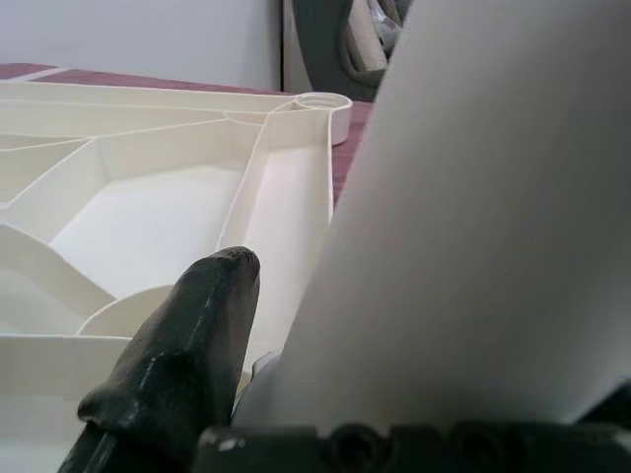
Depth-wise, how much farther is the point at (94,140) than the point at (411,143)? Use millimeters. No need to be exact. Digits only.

217

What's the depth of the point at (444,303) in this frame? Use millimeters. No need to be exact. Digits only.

64

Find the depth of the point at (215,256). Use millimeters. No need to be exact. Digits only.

87

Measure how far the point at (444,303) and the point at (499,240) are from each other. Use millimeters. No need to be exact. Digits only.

13

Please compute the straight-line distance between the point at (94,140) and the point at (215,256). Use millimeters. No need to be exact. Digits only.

245

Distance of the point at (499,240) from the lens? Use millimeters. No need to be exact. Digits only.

58

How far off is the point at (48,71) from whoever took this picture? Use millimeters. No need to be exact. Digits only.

506

